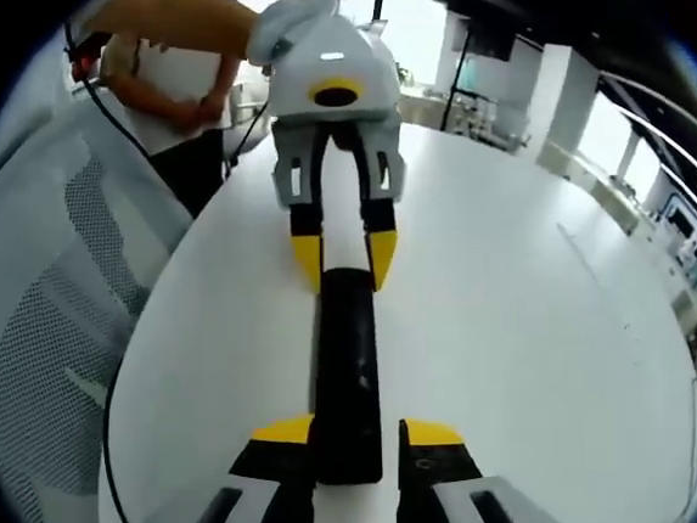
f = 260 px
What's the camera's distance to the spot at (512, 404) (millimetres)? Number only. 143
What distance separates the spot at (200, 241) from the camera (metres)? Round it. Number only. 0.24
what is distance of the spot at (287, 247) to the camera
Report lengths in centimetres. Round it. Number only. 24
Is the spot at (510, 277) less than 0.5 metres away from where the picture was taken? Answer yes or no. yes
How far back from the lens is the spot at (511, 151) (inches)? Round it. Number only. 97
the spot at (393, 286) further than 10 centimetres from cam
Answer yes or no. yes
